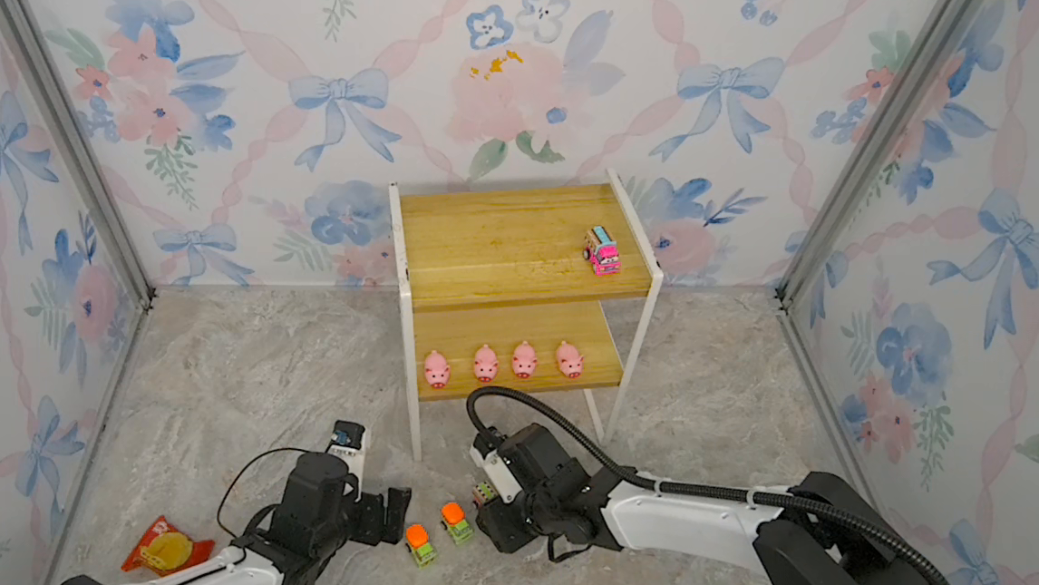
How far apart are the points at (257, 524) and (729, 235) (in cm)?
92.4
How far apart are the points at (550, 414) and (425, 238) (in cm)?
27.3
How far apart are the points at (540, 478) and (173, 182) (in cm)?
76.4
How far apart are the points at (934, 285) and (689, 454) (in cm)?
39.5
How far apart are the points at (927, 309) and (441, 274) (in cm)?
68.0
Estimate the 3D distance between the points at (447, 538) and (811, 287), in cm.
80.6
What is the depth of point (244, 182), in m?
1.093
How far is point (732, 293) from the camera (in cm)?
122.5
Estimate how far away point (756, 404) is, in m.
1.074
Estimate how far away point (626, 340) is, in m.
1.162
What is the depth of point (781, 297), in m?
1.245
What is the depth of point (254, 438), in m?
1.035
